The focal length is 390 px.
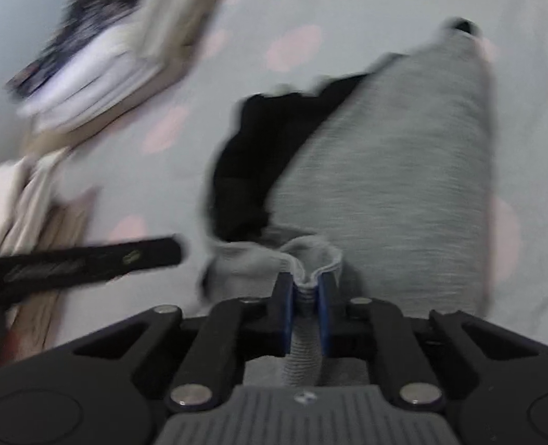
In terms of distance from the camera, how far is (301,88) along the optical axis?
347 mm

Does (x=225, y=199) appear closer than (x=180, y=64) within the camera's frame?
Yes

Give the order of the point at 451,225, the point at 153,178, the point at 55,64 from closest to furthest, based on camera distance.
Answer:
the point at 451,225
the point at 153,178
the point at 55,64

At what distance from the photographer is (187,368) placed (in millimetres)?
70

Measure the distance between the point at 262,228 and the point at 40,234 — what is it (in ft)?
1.158

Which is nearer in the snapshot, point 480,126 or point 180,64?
point 480,126

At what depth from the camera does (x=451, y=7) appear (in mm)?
288

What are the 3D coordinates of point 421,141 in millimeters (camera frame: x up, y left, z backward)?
(46, -86, -213)

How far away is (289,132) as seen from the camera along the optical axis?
0.286 meters

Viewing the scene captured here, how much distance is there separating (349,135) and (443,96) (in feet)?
0.215

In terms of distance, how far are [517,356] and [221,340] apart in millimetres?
63

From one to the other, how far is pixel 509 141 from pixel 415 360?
0.199 meters

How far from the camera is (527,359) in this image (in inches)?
2.39

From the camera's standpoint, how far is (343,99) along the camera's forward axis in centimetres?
27.0

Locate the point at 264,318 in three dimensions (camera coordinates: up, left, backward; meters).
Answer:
(-0.025, 0.003, -0.101)

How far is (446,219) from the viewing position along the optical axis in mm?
193

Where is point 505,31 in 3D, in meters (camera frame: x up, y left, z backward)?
(0.150, -0.183, -0.244)

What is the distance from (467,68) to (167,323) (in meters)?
0.229

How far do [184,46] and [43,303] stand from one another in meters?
0.400

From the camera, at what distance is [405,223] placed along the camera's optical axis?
0.665 ft

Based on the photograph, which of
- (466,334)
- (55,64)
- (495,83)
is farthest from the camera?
(55,64)

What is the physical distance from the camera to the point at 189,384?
65mm

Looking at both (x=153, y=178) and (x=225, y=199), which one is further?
(x=153, y=178)
